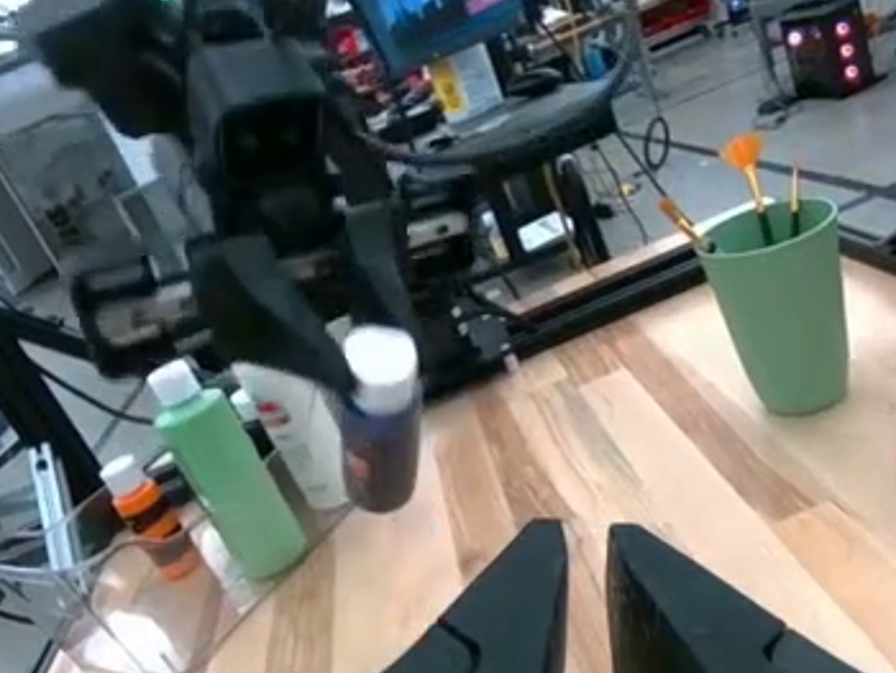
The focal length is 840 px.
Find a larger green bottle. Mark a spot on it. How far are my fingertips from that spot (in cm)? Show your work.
Where the fingertips would meet: pixel (596, 558), depth ≈ 10.9 cm
Larger green bottle: pixel (198, 426), depth ≈ 56.4 cm
Forward = object depth − fingertip depth = 56.4 − 10.9 = 45.5 cm
Right of the fingertips ≈ -22.5 cm
Down from the fingertips ≈ -1.2 cm
Total distance = √(forward² + right² + down²) = √(45.5² + (-22.5)² + (-1.2)²) = 50.8 cm
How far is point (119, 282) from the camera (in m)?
0.337
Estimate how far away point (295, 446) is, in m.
0.637
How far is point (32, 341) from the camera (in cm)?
72.5
